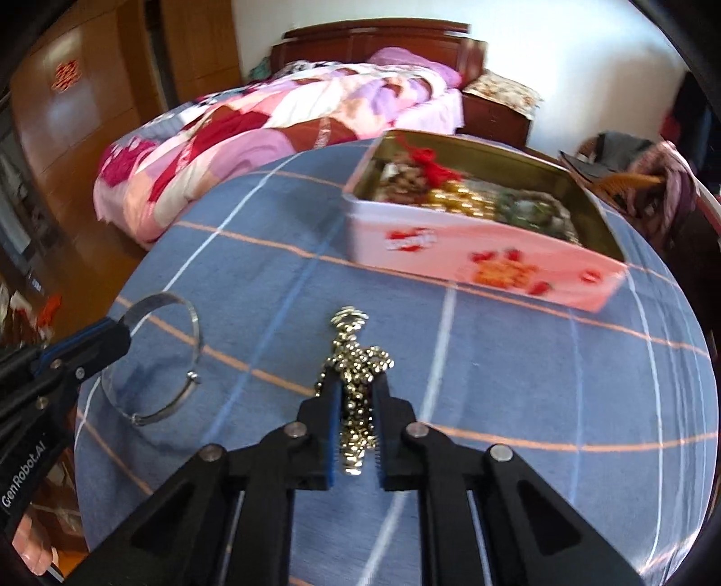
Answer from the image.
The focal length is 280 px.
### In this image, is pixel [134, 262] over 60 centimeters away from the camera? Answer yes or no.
Yes.

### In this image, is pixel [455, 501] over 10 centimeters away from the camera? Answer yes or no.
No.

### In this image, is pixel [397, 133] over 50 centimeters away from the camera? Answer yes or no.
No.

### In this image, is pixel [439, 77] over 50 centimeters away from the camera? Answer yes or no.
Yes.

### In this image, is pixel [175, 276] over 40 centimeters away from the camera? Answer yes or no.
No.

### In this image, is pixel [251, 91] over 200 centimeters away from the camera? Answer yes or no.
No.

